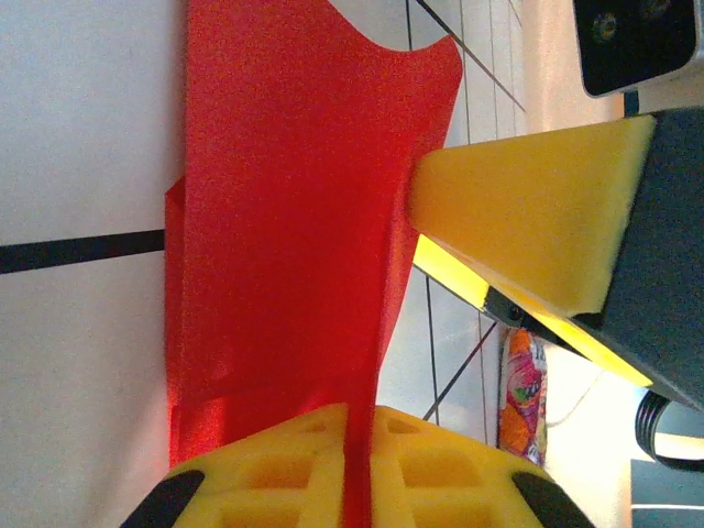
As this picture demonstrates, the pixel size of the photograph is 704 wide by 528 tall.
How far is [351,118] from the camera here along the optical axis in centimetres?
13.3

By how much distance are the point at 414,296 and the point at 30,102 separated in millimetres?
159

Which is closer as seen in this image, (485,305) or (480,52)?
(485,305)

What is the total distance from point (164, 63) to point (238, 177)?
0.026m

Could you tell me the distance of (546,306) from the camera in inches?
3.00

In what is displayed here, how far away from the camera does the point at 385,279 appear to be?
147 mm

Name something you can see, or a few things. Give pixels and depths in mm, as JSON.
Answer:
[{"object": "paper", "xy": [286, 220], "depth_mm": 110}]

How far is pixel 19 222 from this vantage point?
2.48 inches

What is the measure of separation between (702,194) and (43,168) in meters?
0.104

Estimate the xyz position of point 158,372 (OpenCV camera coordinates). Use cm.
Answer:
(-3.7, 2.0, 8.3)

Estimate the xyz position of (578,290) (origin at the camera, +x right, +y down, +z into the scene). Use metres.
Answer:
(0.037, 0.004, 0.071)

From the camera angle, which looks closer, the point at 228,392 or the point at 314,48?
the point at 228,392

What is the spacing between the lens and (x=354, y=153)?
0.434 feet

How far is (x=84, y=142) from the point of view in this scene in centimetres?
7.1

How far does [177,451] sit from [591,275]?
82 millimetres

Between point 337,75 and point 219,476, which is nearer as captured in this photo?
point 219,476

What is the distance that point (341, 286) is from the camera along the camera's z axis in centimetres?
12.9

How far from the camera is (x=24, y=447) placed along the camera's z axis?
0.207 feet
